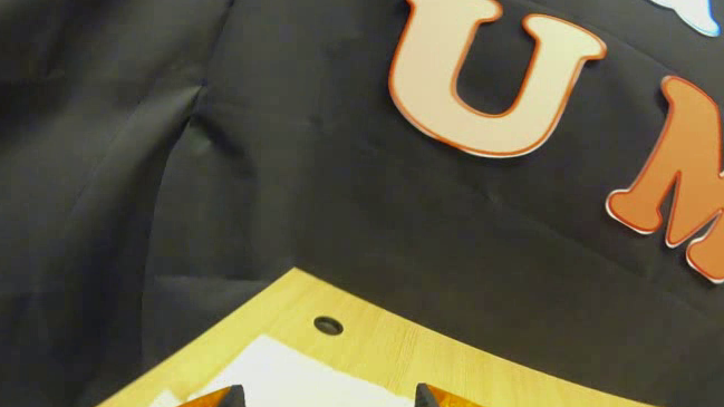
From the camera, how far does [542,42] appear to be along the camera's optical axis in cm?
49.0

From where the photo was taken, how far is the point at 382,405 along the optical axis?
455 mm

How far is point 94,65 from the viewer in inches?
16.29

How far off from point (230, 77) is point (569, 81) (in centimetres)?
59.9

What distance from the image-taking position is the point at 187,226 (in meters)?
0.673

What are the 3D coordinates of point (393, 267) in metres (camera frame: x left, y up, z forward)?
(-0.065, -0.146, 0.713)

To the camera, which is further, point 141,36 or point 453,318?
point 453,318

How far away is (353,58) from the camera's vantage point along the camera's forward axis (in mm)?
615

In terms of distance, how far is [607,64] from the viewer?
455 millimetres

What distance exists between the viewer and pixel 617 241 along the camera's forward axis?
0.525 m

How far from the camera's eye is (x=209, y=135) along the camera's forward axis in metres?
0.636

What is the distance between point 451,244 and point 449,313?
179mm

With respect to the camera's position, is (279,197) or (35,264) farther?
(279,197)

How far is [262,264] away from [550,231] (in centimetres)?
60.8

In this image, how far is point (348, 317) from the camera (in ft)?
2.279

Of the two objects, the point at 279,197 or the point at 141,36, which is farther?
the point at 279,197

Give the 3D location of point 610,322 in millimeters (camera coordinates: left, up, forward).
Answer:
(-523, -258, 567)

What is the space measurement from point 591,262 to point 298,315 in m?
0.573

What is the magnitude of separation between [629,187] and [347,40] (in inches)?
22.94

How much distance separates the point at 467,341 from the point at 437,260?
23.3cm

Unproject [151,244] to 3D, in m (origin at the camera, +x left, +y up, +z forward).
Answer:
(0.436, -0.089, 0.642)
